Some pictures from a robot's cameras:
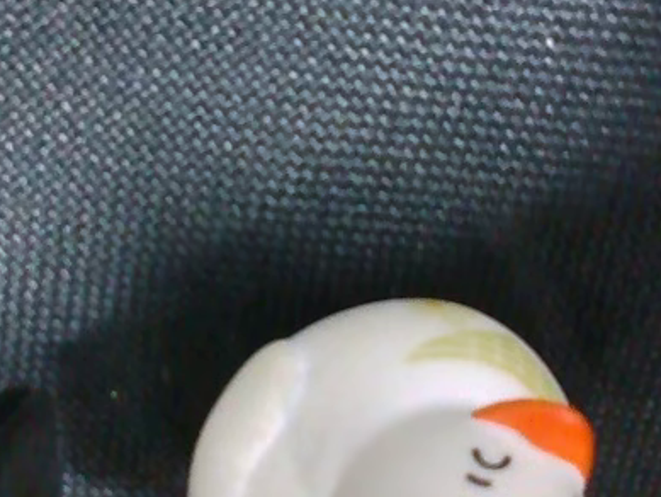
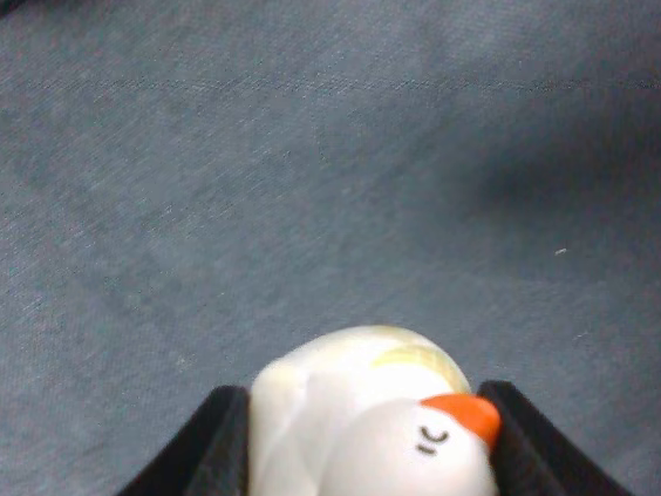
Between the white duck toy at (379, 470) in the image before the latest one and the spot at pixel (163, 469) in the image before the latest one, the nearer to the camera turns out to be the white duck toy at (379, 470) in the image before the latest one.
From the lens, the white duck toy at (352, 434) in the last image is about 10.2 cm away.
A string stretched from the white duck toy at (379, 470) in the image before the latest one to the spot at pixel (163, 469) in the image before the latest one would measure 4.5 cm.
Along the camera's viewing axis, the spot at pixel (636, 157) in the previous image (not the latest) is 12.4 cm out.
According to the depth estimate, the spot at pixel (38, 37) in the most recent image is 26.8 cm from the camera.
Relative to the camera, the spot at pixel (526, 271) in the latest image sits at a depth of 30.6 cm.
